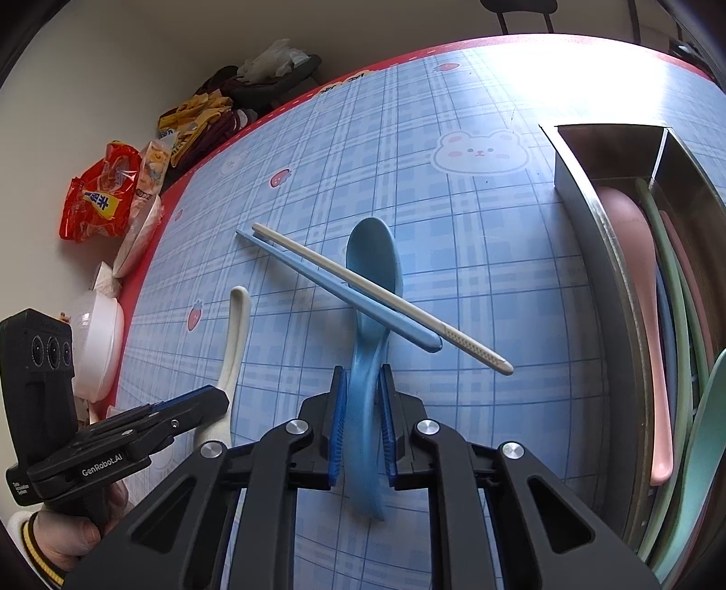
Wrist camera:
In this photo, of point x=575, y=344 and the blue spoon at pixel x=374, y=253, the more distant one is the blue spoon at pixel x=374, y=253.
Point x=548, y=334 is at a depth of 10 centimeters.
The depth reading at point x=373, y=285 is 13 centimeters.
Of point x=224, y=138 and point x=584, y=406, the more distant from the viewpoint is point x=224, y=138.
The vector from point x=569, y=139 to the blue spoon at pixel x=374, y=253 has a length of 12 centimeters.
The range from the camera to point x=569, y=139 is 10 centimeters.
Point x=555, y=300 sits 11 centimeters from the camera.
